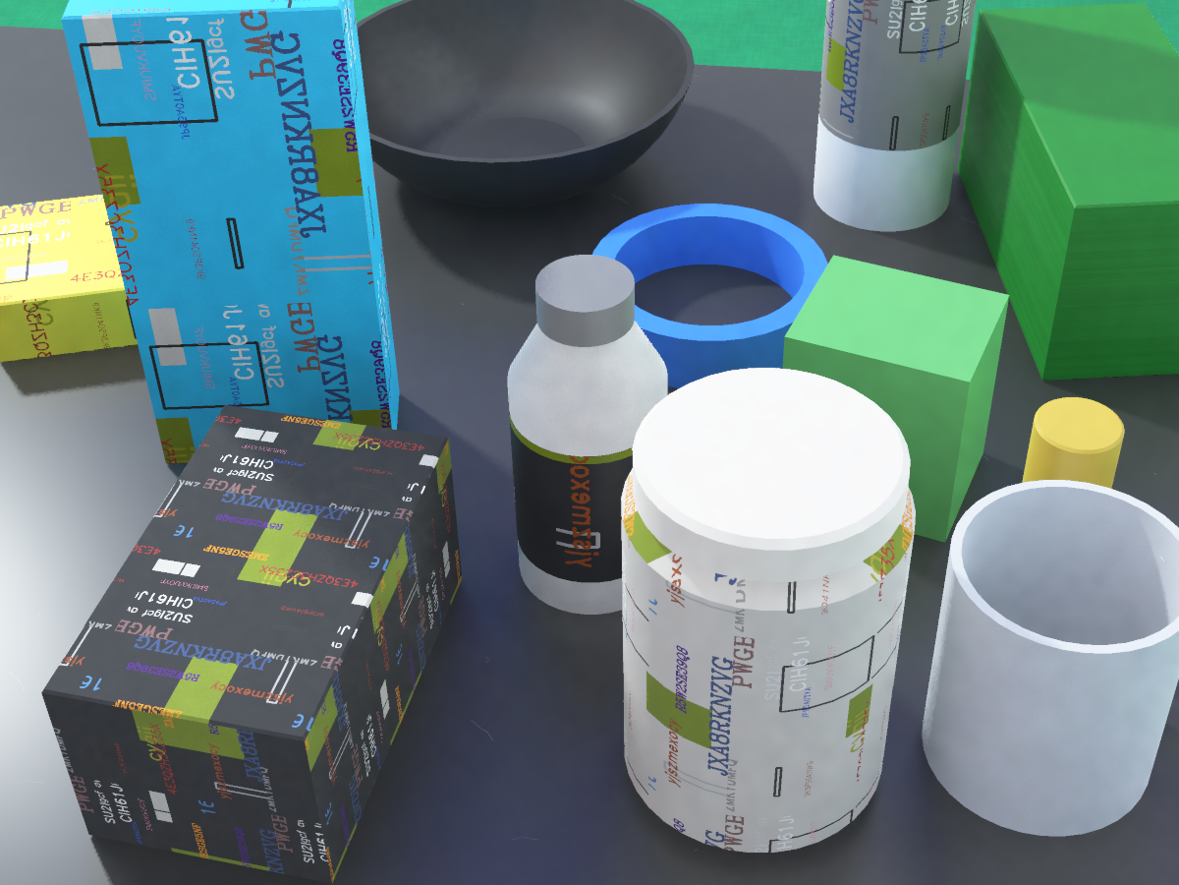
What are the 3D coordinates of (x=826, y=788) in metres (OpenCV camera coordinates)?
(0.066, 0.097, 0.489)

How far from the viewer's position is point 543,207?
2.538 feet

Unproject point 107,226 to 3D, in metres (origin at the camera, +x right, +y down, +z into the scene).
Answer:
(-0.198, -0.089, 0.718)

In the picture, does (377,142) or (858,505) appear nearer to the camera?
(858,505)

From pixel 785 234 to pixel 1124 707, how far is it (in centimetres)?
28.9

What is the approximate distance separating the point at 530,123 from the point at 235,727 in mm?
427

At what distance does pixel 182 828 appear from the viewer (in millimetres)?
503

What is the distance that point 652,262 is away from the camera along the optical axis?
729 millimetres

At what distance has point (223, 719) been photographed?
467 millimetres

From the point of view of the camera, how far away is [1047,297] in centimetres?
65.9

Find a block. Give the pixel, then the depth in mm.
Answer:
[910, 368], 567 mm

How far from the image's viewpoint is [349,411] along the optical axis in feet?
2.076

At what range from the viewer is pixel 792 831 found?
1.629 ft

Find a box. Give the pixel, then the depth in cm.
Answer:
(240,206), 57.5 cm

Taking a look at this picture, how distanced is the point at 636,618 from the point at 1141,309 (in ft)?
0.926

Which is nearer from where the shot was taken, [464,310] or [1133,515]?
[1133,515]

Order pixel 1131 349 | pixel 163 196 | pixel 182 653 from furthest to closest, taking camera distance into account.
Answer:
1. pixel 1131 349
2. pixel 163 196
3. pixel 182 653

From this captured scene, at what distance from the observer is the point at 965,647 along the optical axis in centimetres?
48.7

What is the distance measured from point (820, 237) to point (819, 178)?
29mm
